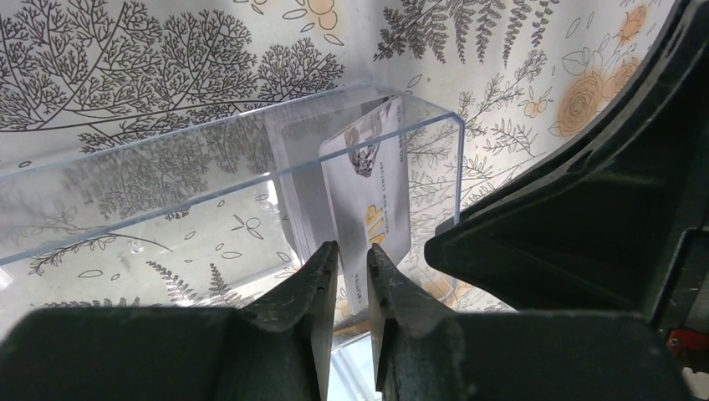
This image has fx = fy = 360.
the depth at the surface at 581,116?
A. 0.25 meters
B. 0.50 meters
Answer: A.
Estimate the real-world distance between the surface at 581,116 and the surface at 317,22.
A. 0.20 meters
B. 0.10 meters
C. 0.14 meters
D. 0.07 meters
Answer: A.
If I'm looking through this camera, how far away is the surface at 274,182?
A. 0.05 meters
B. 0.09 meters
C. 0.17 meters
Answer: C.
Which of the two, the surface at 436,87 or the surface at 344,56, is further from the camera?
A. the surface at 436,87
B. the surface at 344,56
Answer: A.
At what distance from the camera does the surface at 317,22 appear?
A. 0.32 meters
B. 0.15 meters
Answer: B.
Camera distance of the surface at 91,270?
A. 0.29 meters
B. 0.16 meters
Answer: B.
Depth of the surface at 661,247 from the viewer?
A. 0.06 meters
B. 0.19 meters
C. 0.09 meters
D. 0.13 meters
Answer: C.
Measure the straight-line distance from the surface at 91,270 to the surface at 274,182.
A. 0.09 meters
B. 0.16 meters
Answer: A.
